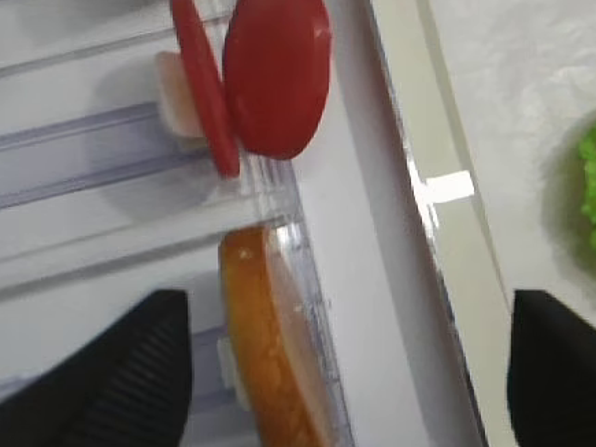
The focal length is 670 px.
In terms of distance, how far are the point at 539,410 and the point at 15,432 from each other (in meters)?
0.073

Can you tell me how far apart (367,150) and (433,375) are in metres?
0.114

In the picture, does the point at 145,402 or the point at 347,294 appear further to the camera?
the point at 347,294

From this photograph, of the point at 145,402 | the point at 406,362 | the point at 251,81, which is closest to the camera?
the point at 145,402

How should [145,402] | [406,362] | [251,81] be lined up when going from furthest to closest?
[406,362]
[251,81]
[145,402]

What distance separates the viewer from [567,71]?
33.2 centimetres

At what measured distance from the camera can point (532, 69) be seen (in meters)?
0.334

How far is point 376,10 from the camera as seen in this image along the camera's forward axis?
32.5 cm

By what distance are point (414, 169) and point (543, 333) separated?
216mm

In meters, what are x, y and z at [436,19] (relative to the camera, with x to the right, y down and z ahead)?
(0.072, -0.106, 0.340)

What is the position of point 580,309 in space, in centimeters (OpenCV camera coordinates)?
(13.5, 4.1, 31.7)

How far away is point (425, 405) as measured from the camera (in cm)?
31.9

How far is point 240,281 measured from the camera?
0.236 m

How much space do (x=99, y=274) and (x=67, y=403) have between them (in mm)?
262

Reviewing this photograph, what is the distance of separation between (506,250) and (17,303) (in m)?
0.236

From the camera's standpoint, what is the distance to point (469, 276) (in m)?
0.321

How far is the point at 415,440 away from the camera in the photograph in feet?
1.042

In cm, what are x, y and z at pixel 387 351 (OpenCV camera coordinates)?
(4.3, 6.1, 32.3)

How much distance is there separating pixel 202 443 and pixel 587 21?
0.283 metres

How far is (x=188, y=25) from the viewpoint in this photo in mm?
268

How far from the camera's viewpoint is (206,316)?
0.330m

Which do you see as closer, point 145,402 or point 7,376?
point 145,402

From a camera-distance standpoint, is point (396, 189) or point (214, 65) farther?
point (396, 189)
